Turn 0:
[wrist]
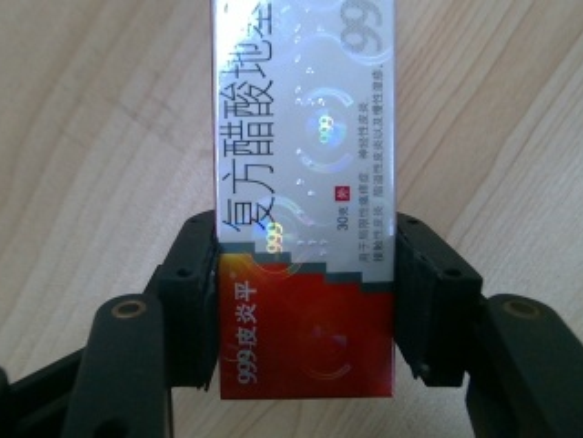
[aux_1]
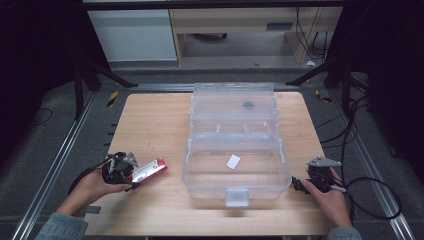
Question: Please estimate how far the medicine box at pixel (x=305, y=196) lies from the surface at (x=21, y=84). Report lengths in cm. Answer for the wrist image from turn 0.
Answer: Measured in 3D, the distance from the medicine box at pixel (x=305, y=196) to the surface at (x=21, y=84) is 11.2 centimetres.

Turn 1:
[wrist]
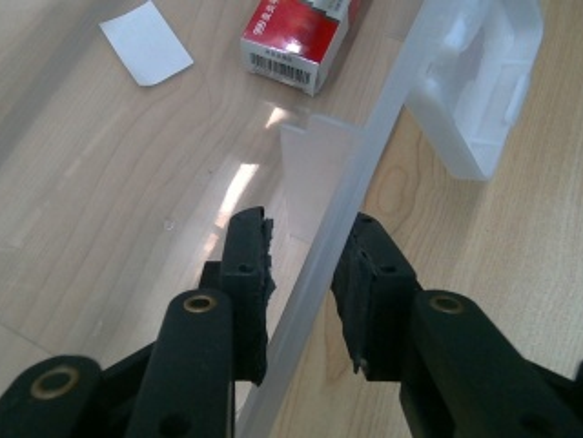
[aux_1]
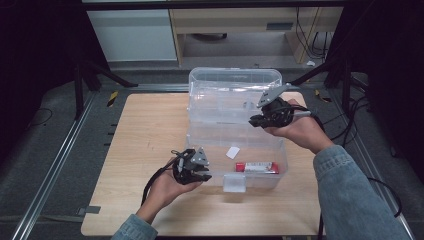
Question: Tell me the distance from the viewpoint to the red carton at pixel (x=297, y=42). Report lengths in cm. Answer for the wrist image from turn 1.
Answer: From the look of it, the red carton at pixel (x=297, y=42) is 18.6 centimetres from the camera.

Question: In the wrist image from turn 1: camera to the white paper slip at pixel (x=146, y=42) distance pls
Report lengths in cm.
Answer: The white paper slip at pixel (x=146, y=42) has a depth from the camera of 21.1 centimetres.

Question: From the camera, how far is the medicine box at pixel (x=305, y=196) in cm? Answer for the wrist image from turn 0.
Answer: The estimated depth of the medicine box at pixel (x=305, y=196) from the camera is 9.0 centimetres.

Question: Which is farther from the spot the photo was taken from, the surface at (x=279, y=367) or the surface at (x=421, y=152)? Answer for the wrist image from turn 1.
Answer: In terms of distance to the camera, between the surface at (x=279, y=367) and the surface at (x=421, y=152) the larger belongs to the surface at (x=421, y=152).

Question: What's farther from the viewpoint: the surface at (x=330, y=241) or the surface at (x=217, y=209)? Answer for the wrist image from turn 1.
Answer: Checking the surface at (x=330, y=241) against the surface at (x=217, y=209), the farther from the camera turns out to be the surface at (x=217, y=209).

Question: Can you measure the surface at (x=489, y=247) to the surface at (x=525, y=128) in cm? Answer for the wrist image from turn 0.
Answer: The vector from the surface at (x=489, y=247) to the surface at (x=525, y=128) has a length of 4.0 centimetres.

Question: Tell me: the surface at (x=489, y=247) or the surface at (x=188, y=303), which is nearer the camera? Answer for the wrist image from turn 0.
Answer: The surface at (x=489, y=247) and the surface at (x=188, y=303) differ in depth, and the closer of them is the surface at (x=188, y=303).

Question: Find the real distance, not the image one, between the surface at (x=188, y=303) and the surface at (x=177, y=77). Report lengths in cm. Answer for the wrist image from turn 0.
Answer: Between the surface at (x=188, y=303) and the surface at (x=177, y=77), the distance is 8.8 centimetres.

